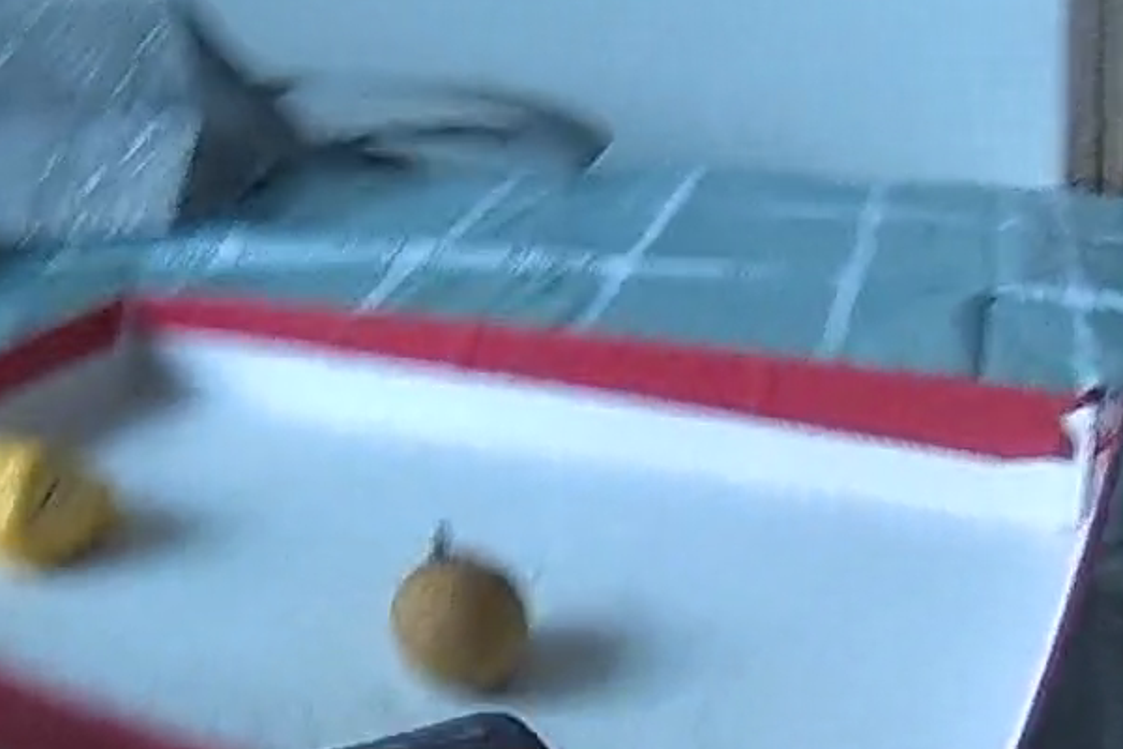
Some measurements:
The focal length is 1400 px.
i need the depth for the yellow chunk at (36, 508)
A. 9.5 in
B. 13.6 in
B
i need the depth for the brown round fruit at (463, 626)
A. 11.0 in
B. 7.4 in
A
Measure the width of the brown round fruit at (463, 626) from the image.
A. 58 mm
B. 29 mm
B
